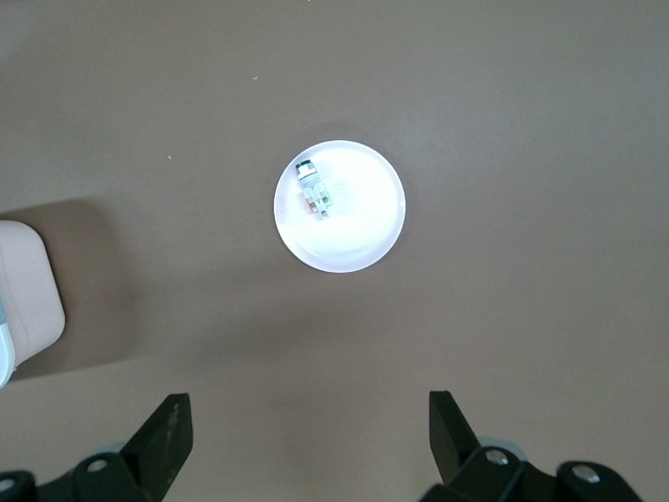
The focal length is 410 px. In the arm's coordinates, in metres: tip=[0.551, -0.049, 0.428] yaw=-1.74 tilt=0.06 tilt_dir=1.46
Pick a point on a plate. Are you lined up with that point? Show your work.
Plate: pixel (347, 241)
Spot straight below the gripper: (345, 258)
Error right in the image ≈ 0.004 m
Error up in the image ≈ 0.025 m
Image right, in the arm's axes = (cos(yaw), sin(yaw)) = (cos(-1.74), sin(-1.74)) = (-0.168, -0.986)
Image up, in the arm's axes = (-sin(yaw), cos(yaw)) = (0.986, -0.168)
Move = error right × image right + error up × image up = 0.004 × (-0.168, -0.986) + 0.025 × (0.986, -0.168) = (0.024, -0.008) m
Goal = tip + move = (0.551, -0.049) + (0.024, -0.008) = (0.575, -0.057) m
Length of the move = √(0.024² + (-0.008)²) = 0.025 m
Lined up (within 0.02 m)? 0.025 ≥ 0.02, so no
